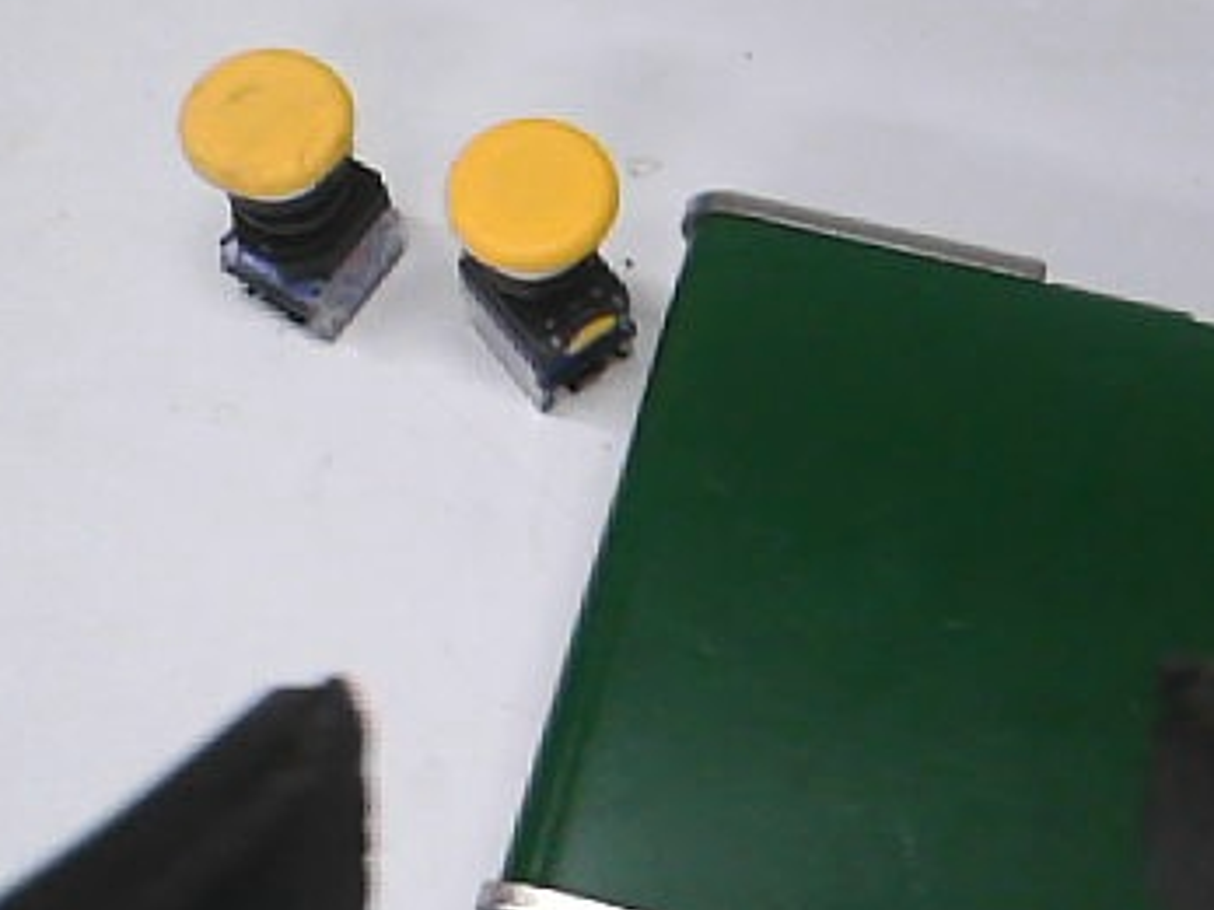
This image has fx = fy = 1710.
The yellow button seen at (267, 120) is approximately 4 cm in width.
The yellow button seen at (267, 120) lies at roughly 38 cm from the camera.
